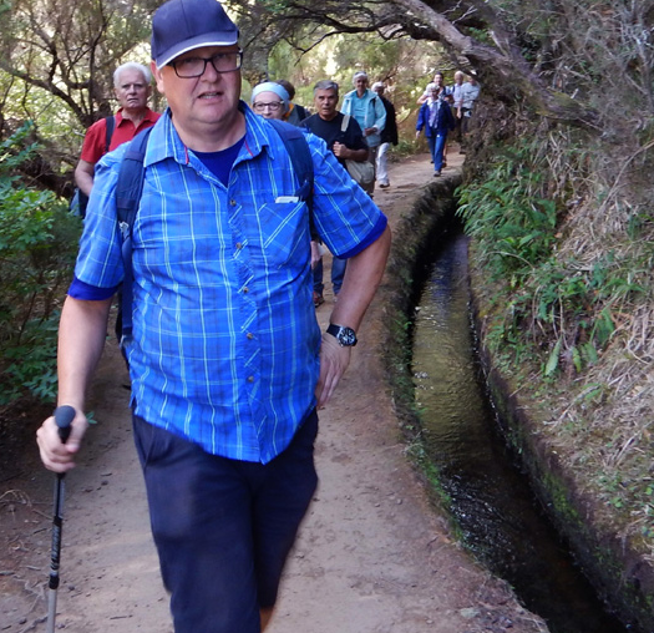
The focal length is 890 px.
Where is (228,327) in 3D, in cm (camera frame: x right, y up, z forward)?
(-25, -3, 225)

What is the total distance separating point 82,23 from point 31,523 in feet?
24.7

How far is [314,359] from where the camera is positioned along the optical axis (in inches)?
99.0

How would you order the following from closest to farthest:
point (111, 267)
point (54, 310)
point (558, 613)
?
point (111, 267) → point (558, 613) → point (54, 310)

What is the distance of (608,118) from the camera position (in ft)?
17.4

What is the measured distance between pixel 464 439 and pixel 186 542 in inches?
173

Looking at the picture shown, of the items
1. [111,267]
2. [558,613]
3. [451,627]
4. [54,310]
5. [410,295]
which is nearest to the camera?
[111,267]

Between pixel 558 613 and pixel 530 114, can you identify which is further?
pixel 530 114

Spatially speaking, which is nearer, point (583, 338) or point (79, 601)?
point (79, 601)

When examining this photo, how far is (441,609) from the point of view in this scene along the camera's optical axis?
3.76 meters

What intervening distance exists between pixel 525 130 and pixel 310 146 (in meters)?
6.78

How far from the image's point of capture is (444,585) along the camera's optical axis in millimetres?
3937

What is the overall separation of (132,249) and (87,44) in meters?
8.92

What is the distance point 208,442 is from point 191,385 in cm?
15

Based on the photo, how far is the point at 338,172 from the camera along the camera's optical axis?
8.40 feet

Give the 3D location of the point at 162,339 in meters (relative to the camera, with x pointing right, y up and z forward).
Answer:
(-0.42, -0.06, 2.28)

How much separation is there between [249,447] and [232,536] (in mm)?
228

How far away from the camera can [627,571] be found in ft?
14.1

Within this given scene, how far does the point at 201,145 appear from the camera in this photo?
234 cm

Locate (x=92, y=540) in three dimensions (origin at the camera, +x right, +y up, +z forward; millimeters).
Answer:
(-1144, -1088, 4396)

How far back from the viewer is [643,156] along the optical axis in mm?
5126

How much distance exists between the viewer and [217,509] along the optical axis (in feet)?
7.47

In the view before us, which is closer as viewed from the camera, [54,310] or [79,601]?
[79,601]
